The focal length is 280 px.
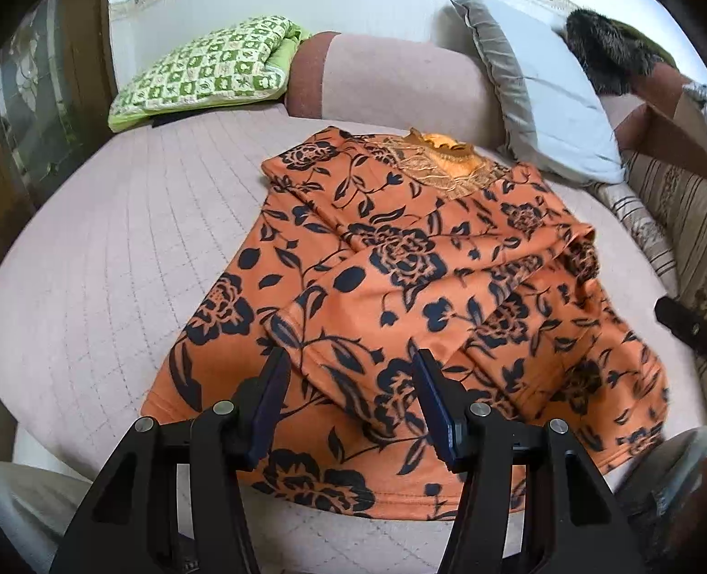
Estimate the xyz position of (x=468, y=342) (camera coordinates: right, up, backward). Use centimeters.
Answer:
(9.2, -4.4, -20.9)

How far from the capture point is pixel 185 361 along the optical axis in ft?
0.537

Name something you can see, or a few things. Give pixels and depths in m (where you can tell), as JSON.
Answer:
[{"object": "green checked pillow", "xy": [203, 68], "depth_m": 0.434}, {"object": "round pink quilted cushion", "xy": [103, 264]}, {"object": "pink bolster", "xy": [390, 77], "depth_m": 0.504}]

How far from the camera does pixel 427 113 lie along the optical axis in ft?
1.772

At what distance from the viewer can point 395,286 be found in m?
0.234

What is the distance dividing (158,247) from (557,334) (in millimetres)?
416

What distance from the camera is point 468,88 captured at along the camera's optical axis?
49.2 centimetres

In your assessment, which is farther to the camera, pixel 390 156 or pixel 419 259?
pixel 390 156

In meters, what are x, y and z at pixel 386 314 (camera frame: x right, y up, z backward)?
(0.025, -0.021, -0.211)

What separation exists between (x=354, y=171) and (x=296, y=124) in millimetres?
315

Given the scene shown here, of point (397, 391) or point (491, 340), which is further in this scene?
point (491, 340)

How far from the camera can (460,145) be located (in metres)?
0.414

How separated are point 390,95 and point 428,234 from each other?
457 mm

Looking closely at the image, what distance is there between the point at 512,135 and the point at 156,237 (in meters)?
0.653

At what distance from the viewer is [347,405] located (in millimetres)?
163

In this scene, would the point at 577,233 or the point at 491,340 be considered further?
the point at 577,233

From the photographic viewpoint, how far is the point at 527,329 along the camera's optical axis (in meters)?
0.216

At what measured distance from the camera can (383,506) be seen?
0.444ft
